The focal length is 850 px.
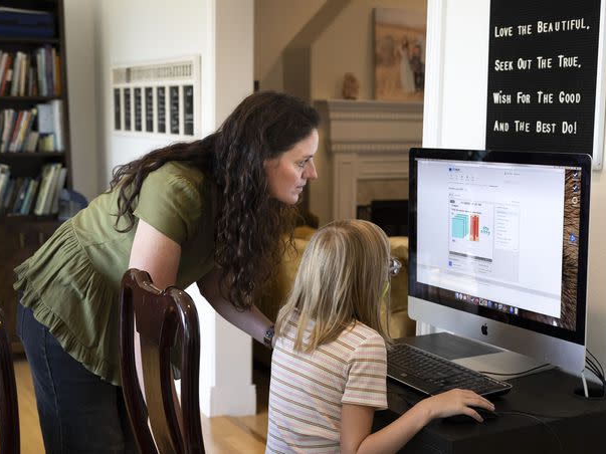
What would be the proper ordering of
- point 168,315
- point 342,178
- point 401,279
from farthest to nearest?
point 342,178 > point 401,279 > point 168,315

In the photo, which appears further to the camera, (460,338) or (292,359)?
(460,338)

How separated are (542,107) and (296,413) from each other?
3.06ft

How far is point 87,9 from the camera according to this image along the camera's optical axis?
5230 mm

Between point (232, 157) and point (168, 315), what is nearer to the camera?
point (168, 315)

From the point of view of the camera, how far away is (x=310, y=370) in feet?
5.56

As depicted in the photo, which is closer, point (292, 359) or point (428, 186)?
point (292, 359)

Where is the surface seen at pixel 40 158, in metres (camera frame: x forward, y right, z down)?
(5.15, -1.58, -0.42)

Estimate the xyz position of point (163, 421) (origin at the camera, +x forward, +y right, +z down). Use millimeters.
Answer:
(1469, -241, 336)

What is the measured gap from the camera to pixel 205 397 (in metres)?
3.91

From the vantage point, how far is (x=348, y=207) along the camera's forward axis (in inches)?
235

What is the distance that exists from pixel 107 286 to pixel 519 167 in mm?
944

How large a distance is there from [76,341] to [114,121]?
3.30 meters

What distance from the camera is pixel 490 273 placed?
77.0 inches

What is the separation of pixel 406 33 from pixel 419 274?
4.22 m

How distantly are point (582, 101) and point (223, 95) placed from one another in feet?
6.70

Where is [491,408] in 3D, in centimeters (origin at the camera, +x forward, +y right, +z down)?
(164, 37, 35)

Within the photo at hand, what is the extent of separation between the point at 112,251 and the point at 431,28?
109 cm

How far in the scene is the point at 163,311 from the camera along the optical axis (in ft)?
4.48

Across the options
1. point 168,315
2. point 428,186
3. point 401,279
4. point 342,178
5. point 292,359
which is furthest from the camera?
point 342,178

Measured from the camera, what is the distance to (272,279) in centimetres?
216

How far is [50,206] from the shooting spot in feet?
16.4

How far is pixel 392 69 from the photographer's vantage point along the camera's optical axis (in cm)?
608
